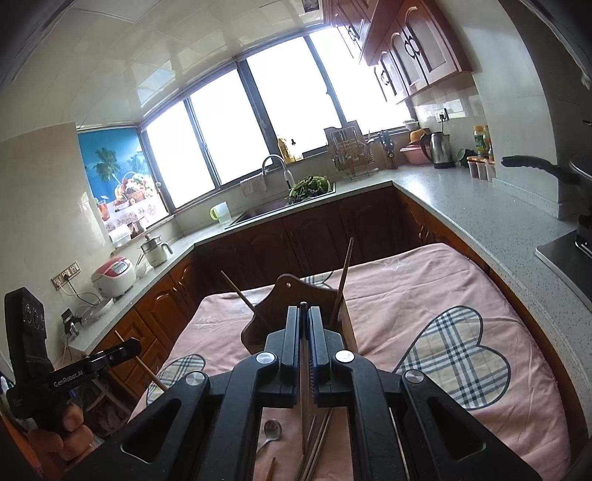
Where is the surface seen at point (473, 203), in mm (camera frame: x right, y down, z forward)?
(560, -165, 572)

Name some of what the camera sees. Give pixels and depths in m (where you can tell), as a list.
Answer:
- grey counter [481,211]: 0.513 m
- spoon [272,429]: 0.268 m
- wooden utensil holder [296,296]: 0.322 m
- thin metal chopstick [304,388]

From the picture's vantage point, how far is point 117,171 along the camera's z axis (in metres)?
1.542

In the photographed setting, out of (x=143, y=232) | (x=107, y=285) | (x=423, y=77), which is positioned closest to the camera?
(x=423, y=77)

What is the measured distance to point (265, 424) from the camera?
0.909 ft

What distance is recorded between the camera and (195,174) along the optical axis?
6.821ft

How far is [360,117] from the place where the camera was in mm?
1657

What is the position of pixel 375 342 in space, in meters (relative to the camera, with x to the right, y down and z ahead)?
(0.131, 0.156, 0.367)

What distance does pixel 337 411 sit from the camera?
10.77 inches

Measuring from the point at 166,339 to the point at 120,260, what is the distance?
57.4 cm

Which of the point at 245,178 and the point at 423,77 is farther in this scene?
the point at 245,178

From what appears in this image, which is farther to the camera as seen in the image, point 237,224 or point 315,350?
point 237,224

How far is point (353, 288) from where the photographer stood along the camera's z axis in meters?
0.534

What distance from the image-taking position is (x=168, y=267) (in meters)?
1.275

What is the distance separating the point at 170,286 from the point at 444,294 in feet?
4.607

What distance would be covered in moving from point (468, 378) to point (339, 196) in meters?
1.176

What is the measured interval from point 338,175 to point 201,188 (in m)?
1.396

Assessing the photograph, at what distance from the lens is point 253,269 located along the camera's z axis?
5.187ft
